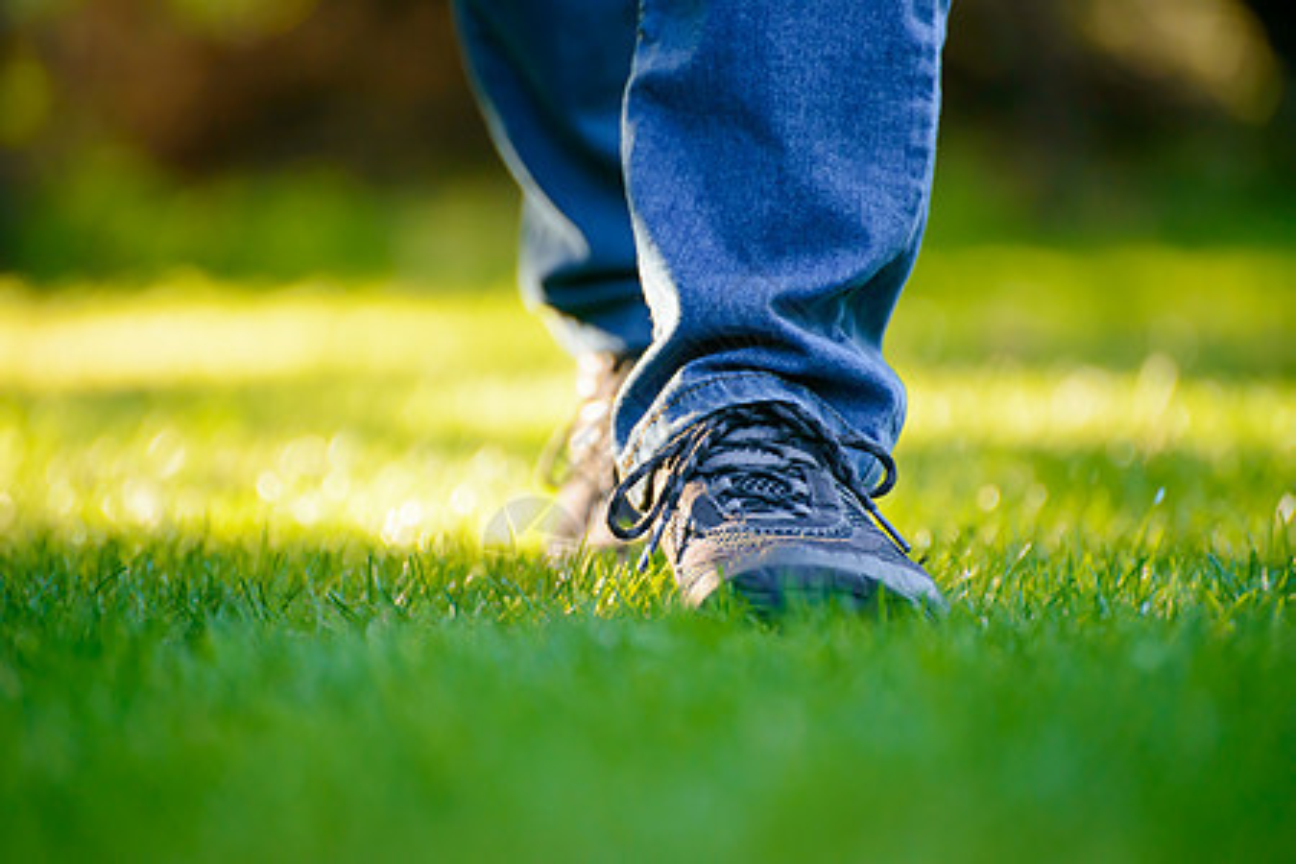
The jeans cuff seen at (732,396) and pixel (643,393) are 0.061 m apart.
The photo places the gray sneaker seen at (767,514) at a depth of 0.911 m.
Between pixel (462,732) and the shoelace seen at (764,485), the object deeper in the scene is the shoelace seen at (764,485).
